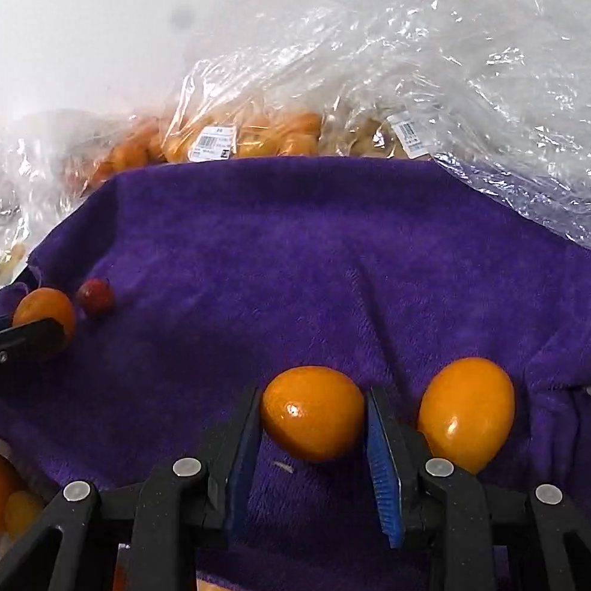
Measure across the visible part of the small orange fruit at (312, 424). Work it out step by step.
True span ≈ 3.0 cm
Opposite edges: (312, 366), (312, 461)
Span in the image = 461 − 366 = 95 px
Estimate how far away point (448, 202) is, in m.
0.19
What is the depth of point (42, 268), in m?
0.20
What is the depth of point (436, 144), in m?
0.20
